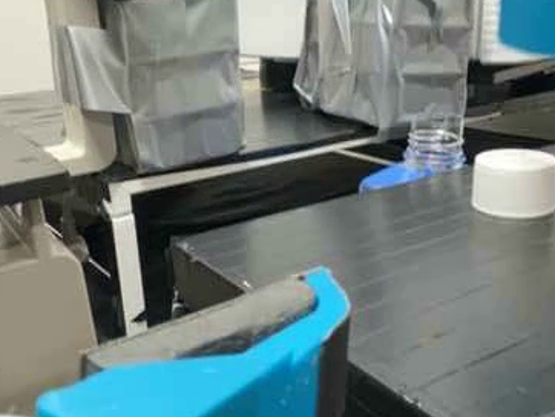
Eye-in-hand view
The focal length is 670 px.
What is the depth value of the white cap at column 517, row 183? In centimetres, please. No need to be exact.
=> 34 cm or so.
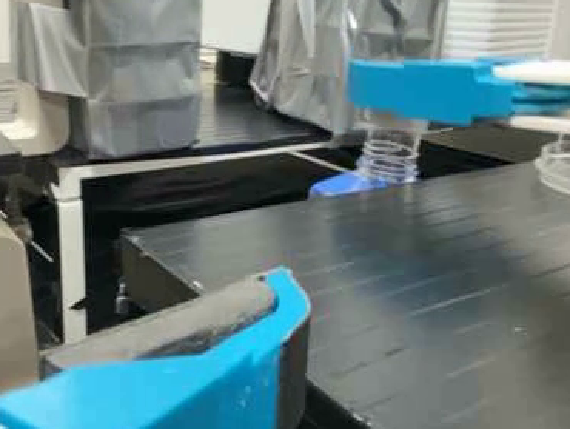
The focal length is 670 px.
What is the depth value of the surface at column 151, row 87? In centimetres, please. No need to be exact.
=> 42 cm or so.
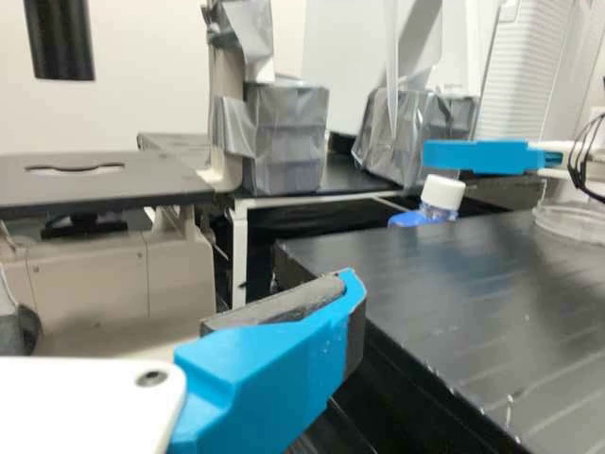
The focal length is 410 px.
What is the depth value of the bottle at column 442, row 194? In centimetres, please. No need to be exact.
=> 43 cm or so.
